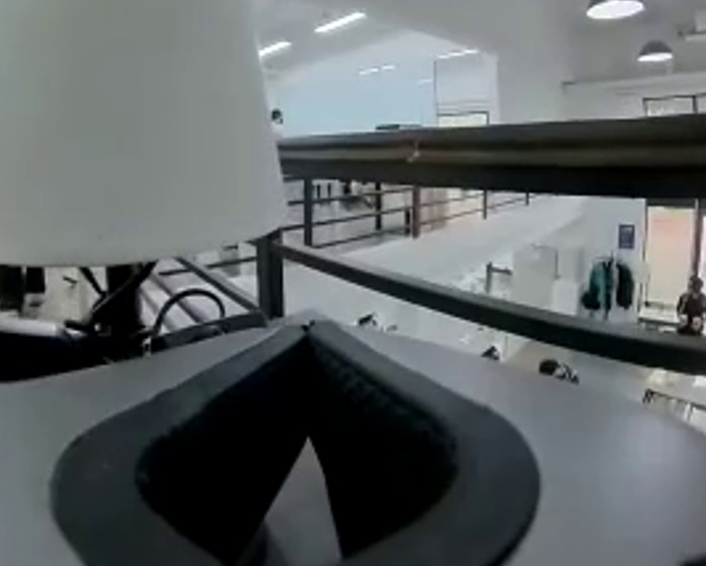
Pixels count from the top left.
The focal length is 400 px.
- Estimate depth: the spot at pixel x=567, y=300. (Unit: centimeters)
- 747.2 centimeters.
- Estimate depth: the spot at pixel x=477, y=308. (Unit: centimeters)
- 55.6 centimeters.
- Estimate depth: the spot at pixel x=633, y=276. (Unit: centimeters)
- 667.5 centimeters.
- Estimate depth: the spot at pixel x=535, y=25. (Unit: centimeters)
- 460.9 centimeters.
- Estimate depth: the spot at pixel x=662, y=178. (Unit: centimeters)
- 33.3 centimeters.
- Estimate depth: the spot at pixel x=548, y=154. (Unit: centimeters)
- 40.0 centimeters.
